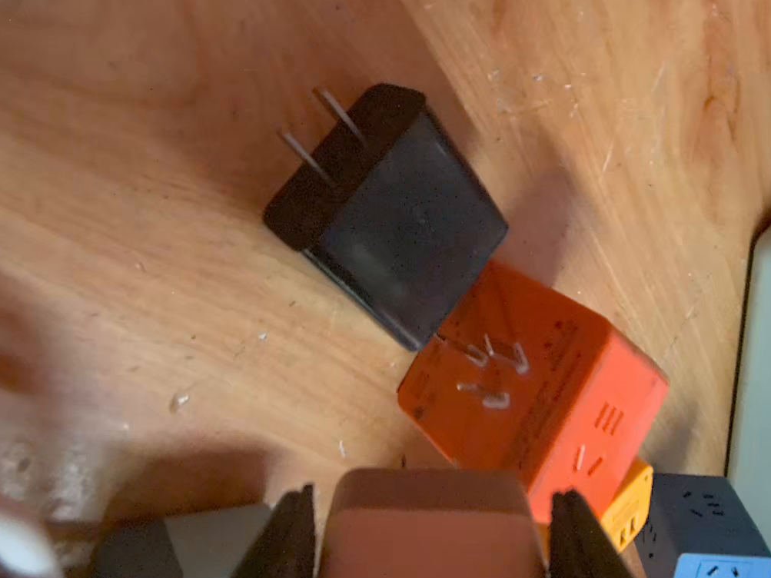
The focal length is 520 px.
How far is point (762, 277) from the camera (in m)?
0.350
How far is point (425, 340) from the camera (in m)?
0.148
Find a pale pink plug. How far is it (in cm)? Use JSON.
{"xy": [430, 575], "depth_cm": 7.6}
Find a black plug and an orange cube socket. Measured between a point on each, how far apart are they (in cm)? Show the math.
Black plug: at (388, 214), depth: about 12.9 cm
Orange cube socket: at (534, 394), depth: about 15.4 cm
Offset in the image plane: about 6.5 cm
Depth offset = 15.4 - 12.9 = 2.5 cm
Distance = sqrt(offset in the image plane^2 + depth offset^2) = sqrt(6.5^2 + 2.5^2) = 7.0 cm
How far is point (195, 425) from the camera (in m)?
0.142
